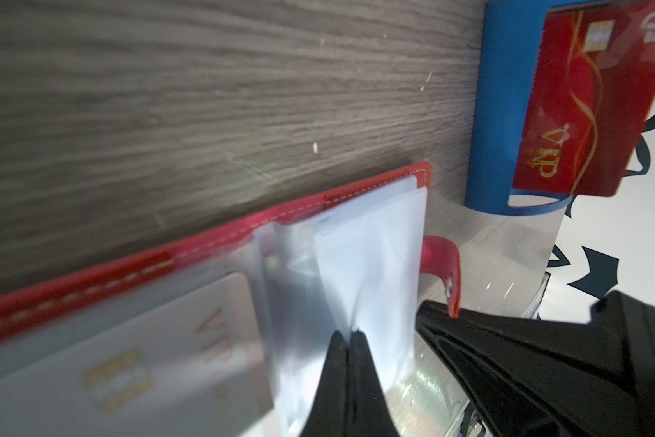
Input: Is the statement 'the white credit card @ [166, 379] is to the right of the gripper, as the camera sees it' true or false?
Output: false
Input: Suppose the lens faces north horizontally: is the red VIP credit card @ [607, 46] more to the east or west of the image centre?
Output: east
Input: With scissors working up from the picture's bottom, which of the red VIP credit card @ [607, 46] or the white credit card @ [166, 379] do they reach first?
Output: the white credit card
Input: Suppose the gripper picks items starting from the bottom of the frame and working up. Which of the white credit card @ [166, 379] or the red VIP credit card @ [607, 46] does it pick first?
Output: the white credit card
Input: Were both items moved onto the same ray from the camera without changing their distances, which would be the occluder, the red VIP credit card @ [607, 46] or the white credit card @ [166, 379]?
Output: the white credit card
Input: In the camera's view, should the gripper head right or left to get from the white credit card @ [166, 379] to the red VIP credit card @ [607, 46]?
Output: right
